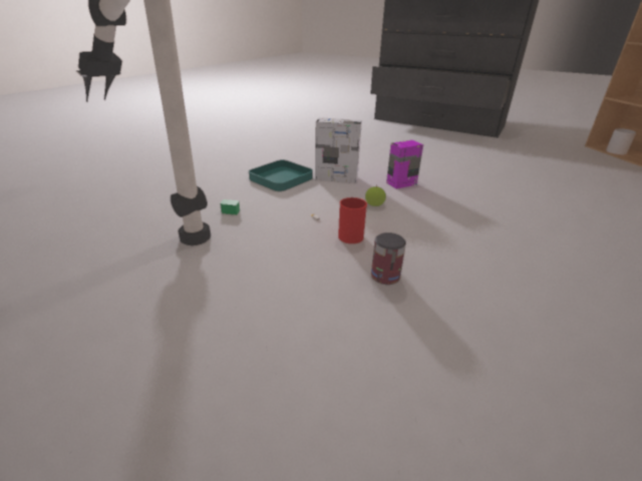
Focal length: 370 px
Q1. For this image, determine the depth of the tray at pixel column 280, row 174. I need it in meters. A rough figure will do. Format: JSON
A1. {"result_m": 1.5}

Q2. How much distance separates the camera from the mug at pixel column 352, row 219, in meters? A rough figure will do. Format: JSON
A2. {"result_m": 1.0}

Q3. Calculate the distance from the box at pixel column 337, row 149 to the mug at pixel column 352, row 219. I need it in meters. A rough figure will do. Format: JSON
A3. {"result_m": 0.5}

Q4. please estimate depth for the can at pixel column 387, row 258
I need it in meters. A rough figure will do. Format: JSON
A4. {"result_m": 0.9}

